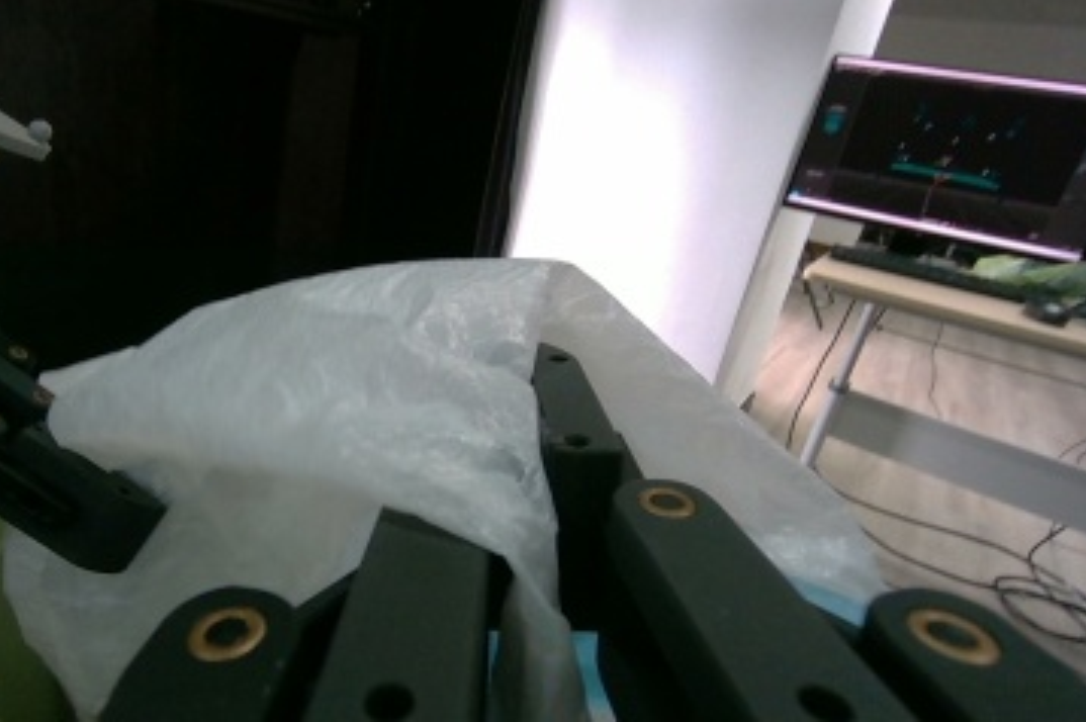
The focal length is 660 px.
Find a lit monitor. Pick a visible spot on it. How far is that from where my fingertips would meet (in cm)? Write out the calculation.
Where the fingertips would meet: pixel (505, 395), depth ≈ 11.2 cm
Lit monitor: pixel (966, 138), depth ≈ 145.3 cm
Ahead = object depth - fingertip depth = 145.3 - 11.2 = 134.1 cm
Right of the fingertips ≈ 113.0 cm
Down from the fingertips ≈ -49.3 cm
Distance = √(ahead² + right² + down²) = √(134.1² + 113.0² + (-49.3)²) = 182.2 cm
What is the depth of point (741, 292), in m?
1.691
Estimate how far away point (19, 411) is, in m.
0.175
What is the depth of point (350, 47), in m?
1.533
